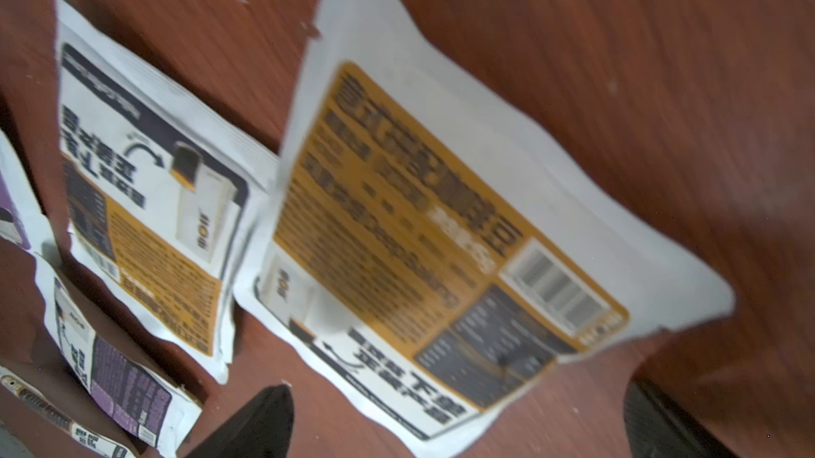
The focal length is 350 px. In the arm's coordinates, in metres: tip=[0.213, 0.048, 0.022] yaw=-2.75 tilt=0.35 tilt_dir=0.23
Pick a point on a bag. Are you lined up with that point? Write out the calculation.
Bag: pixel (443, 267)
Going straight down, the gripper lands at: (472, 381)
Gap right in the picture: about -0.008 m
Gap up in the picture: about 0.035 m
Picture right, in the arm's axes = (cos(yaw), sin(yaw)) = (cos(-2.75), sin(-2.75)) = (-0.924, -0.382)
Picture up, in the arm's axes = (-sin(yaw), cos(yaw)) = (0.382, -0.924)
Move = gap right * picture right + gap up * picture up = -0.008 * (-0.924, -0.382) + 0.035 * (0.382, -0.924) = (0.021, -0.029) m
New position = tip + move = (0.213, 0.048) + (0.021, -0.029) = (0.234, 0.019) m
Distance to move = sqrt(0.021^2 + (-0.029)^2) = 0.036 m
Lined up (within 0.02 m)? 0.036 >= 0.02, so no
